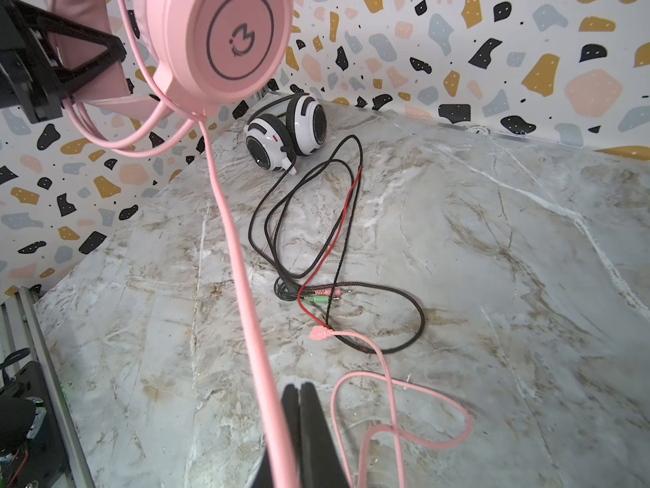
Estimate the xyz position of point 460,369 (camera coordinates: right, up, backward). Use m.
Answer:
(0.140, -0.123, -0.303)

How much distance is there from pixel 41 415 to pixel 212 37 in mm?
502

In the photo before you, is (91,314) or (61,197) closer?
(91,314)

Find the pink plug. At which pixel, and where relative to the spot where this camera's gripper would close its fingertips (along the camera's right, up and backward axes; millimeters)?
(318, 334), offset (0, -58, -256)

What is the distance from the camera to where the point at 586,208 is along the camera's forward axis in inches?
14.88

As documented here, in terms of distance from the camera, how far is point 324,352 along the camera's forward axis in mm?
337

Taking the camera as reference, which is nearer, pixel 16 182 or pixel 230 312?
pixel 230 312

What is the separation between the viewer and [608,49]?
0.371 meters

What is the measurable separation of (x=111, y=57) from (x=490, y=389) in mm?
486

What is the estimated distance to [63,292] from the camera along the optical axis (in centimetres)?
48.6

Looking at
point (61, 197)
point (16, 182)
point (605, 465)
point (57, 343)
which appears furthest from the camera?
point (61, 197)

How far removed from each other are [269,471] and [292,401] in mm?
23

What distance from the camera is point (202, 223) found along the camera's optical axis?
20.10 inches

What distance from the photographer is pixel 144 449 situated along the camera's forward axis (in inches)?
12.27

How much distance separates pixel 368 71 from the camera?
571 mm

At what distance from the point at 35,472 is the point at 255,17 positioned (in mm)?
531

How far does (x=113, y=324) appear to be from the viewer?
1.377 ft

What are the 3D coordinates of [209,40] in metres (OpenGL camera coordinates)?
(-0.071, 0.117, -0.160)
